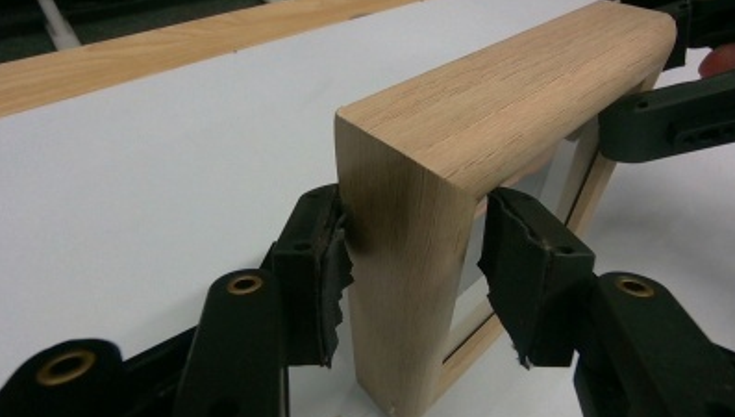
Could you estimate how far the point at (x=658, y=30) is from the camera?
13.1 cm
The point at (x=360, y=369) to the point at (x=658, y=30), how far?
15.8 cm
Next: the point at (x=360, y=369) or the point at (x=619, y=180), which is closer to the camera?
the point at (x=360, y=369)
